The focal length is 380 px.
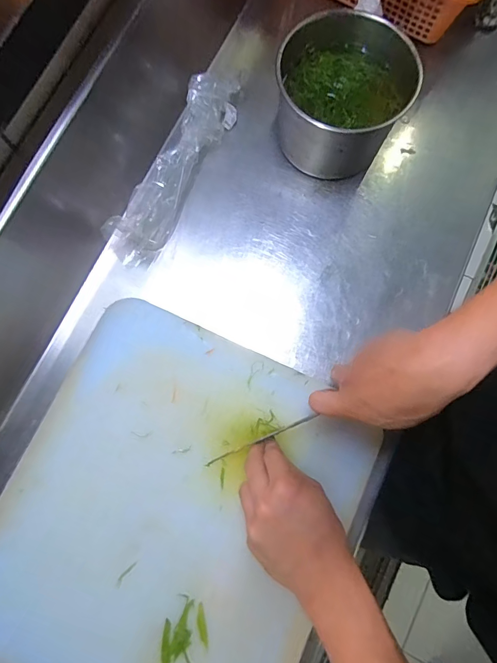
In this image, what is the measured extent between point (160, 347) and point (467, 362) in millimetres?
299

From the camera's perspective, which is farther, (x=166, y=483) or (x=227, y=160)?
(x=227, y=160)

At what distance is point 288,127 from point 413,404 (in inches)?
13.39

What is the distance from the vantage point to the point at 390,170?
20.29 inches

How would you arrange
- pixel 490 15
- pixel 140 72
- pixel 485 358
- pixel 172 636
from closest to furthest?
1. pixel 485 358
2. pixel 172 636
3. pixel 140 72
4. pixel 490 15

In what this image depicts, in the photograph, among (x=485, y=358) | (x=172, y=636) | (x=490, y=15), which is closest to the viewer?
(x=485, y=358)

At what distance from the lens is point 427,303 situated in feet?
1.553

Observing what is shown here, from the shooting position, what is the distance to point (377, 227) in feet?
1.623

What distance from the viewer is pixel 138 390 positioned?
423 millimetres

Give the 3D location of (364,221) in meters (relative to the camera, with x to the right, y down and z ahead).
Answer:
(0.150, -0.142, 0.495)

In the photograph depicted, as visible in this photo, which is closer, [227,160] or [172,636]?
[172,636]

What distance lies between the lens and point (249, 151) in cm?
51.6

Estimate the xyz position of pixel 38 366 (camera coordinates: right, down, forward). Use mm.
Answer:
(-249, 41, 455)

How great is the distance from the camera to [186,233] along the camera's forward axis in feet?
1.614

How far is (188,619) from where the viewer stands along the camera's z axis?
0.377 meters

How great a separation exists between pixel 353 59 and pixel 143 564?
61.3cm

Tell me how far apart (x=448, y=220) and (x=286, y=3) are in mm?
417

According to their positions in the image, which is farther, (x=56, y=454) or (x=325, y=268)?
(x=325, y=268)

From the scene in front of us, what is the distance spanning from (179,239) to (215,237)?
46 mm

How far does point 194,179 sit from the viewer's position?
1.662 ft

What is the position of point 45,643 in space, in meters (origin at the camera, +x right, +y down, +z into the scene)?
(-0.191, 0.294, 0.360)

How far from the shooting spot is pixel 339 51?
46.0 centimetres

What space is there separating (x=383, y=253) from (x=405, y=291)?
0.056 meters
